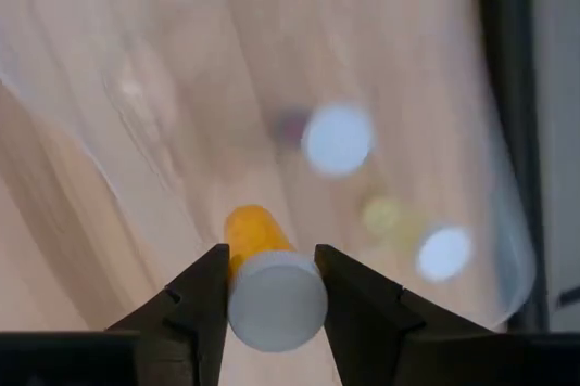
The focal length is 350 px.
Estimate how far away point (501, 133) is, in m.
0.217
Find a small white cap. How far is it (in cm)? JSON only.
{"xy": [444, 254], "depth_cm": 19.8}
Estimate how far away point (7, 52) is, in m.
0.173
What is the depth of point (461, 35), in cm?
19.7
